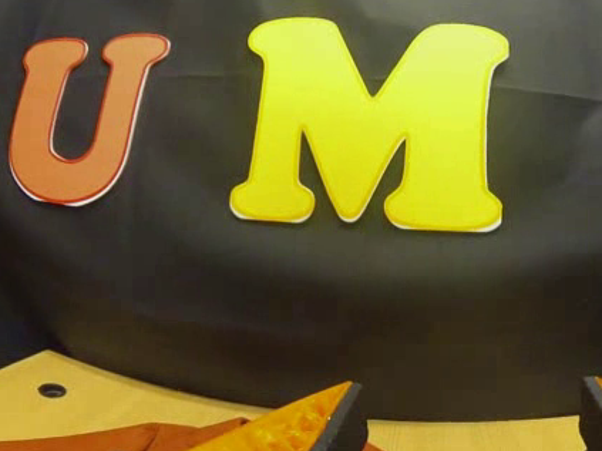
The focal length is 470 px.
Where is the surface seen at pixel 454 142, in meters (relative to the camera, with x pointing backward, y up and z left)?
(-0.541, 0.119, -0.192)

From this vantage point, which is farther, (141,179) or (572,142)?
(141,179)

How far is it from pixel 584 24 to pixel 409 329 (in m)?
0.567

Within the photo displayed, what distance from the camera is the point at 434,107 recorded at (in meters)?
0.547

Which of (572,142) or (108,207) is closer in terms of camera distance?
(572,142)

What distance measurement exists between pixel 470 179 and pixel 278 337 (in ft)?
1.178

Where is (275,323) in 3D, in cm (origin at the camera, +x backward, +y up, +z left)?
(-62.0, -15.1, 4.2)

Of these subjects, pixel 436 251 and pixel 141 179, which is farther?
pixel 141 179

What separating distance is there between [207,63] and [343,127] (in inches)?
9.30

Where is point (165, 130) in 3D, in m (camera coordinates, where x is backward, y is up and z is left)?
(-0.629, 0.145, 0.204)

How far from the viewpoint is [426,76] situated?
550 millimetres

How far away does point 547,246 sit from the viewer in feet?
1.706

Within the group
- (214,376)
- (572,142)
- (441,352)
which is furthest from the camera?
(214,376)

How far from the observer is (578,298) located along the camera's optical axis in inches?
20.73

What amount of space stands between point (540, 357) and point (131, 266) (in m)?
0.612

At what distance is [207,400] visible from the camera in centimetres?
70.8

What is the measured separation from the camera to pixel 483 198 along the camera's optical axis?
53.6 cm

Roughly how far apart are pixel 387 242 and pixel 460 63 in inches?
11.31

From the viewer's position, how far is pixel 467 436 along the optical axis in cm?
57.0

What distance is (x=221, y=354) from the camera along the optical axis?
662 mm

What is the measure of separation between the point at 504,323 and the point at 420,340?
0.118 m

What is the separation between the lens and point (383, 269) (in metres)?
0.570

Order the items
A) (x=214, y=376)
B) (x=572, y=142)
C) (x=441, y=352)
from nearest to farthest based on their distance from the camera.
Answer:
1. (x=572, y=142)
2. (x=441, y=352)
3. (x=214, y=376)
